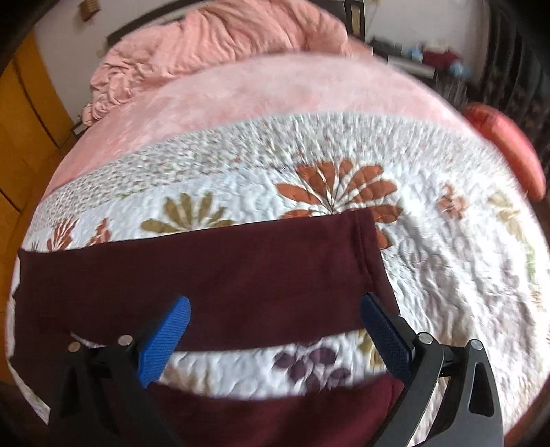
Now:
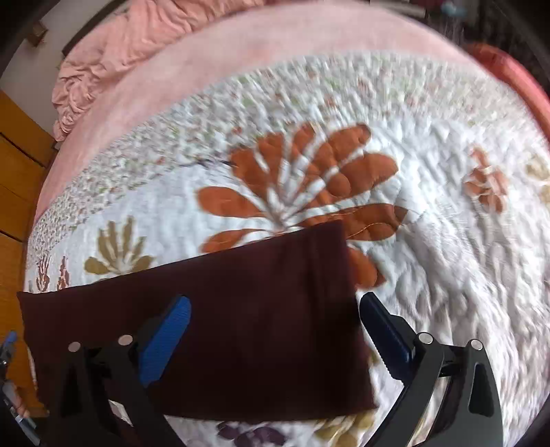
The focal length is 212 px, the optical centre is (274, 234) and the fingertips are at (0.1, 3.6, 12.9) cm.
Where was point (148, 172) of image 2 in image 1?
[225, 165]
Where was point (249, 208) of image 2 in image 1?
[313, 199]
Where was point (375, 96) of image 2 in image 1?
[387, 148]
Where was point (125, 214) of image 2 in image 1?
[203, 190]
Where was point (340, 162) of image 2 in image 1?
[367, 182]
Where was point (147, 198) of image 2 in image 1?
[227, 182]
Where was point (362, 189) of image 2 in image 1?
[379, 196]
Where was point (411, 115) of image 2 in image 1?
[408, 162]
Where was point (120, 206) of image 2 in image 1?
[195, 184]
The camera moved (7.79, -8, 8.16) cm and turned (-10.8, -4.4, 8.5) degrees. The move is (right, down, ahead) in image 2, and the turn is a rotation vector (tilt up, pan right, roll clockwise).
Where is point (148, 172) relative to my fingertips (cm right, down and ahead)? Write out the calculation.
Match in image 1: (225, 165)
Lens distortion: too large to triangulate
Depth by eye ≈ 21.3 cm
Right of the camera ≈ -15.1 cm
Down from the camera ≈ -7.4 cm
Offset = (right, down, depth) − fingertips = (-15.1, -7.4, 21.3) − (0.1, 3.6, 12.9) = (-15.2, -11.0, 8.4) cm
Between the fingers? no
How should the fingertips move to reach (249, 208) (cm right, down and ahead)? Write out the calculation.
Match in image 1: (313, 199)
Lens distortion: small
Without the rotation = (313, 199) rotated by (10.8, 4.4, -8.5) degrees = (324, 148)
Shift in x = 324 − 249 = 75 px
Pixels from centre = 324 − 274 = 50 px
Depth = (focal length × move right − pixels from centre × move ahead) ÷ shift = (212 × 7.79 − 50 × 8.16) ÷ 75 = (1651.48 − 408) ÷ 75 = 1243.48 ÷ 75 = 16.6 cm
Right of the camera = (x − centre x) × depth ÷ focal length = (249 − 274) × 16.6 ÷ 212 = -2.0 cm
Down from the camera = (y − centre y) × depth ÷ focal length = (208 − 234) × 16.6 ÷ 212 = -2.0 cm
Offset = (right, down, depth) − fingertips = (-2.0, -2.0, 16.6) − (0.1, 3.6, 12.9) = (-2.1, -5.6, 3.7) cm
Between the fingers? no
